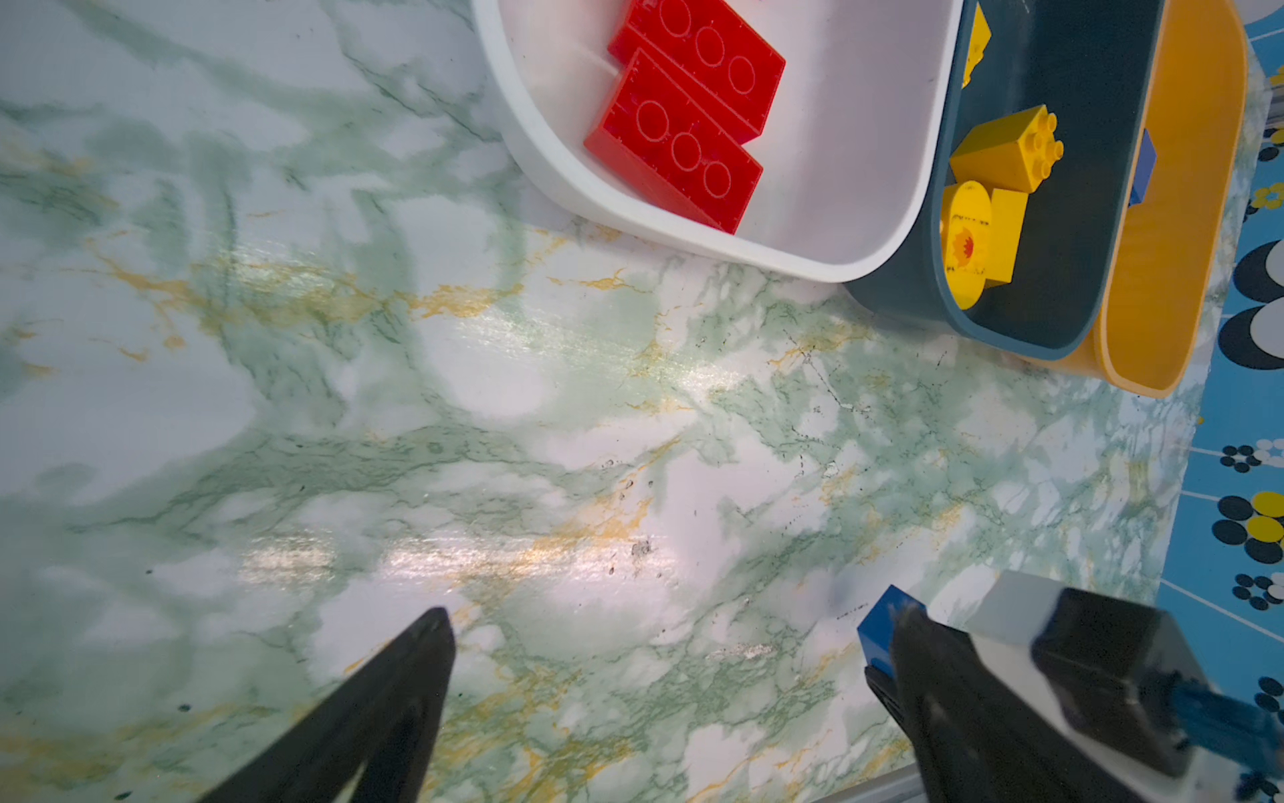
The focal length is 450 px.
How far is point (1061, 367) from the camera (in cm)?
30.5
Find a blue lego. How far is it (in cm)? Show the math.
Location: (876, 628)
Edge pixels: (869, 663), (911, 596)
Apparent span = √((911 − 869)² + (663 − 596)²) = 79 px
Physical span ≈ 3.9 cm
Distance from the camera = focal length × physical span / apparent span = 450 × 3.9 / 79 = 22.2 cm
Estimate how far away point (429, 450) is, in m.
0.164
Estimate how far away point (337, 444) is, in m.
0.151
